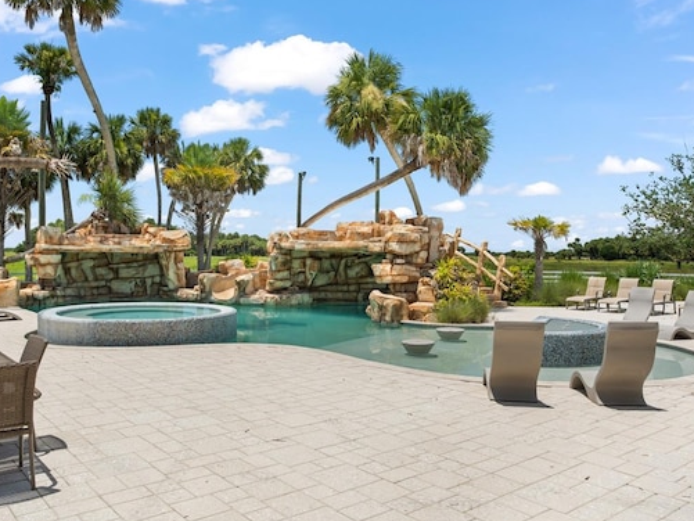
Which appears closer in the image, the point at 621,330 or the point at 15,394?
the point at 15,394

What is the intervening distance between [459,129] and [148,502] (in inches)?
895

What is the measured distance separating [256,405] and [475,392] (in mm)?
2528

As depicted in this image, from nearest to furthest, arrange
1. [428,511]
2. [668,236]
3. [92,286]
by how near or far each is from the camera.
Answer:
[428,511] < [92,286] < [668,236]

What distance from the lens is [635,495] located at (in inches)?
163

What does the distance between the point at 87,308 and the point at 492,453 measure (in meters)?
10.9

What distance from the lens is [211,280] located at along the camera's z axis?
22520 millimetres

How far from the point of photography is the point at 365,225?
2140 cm

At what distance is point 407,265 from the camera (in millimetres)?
19049

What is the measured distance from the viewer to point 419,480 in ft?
14.2

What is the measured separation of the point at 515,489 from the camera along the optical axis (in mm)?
4188

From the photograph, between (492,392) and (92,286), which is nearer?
(492,392)

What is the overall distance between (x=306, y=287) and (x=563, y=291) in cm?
887

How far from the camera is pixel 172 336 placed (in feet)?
34.4

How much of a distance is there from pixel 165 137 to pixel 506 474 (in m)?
34.8

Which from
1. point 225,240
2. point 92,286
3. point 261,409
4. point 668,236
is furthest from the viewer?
point 225,240

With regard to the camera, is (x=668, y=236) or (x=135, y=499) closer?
(x=135, y=499)

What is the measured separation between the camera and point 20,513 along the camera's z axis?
11.9 ft

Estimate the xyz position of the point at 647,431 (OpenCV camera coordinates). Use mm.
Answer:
(2747, 1565, 5661)

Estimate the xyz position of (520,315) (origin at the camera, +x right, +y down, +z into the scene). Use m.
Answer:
(4.70, 1.49, 16.69)

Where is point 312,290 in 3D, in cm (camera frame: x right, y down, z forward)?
(-130, 111, 2262)

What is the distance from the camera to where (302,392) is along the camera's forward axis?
690cm

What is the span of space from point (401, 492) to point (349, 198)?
2575cm
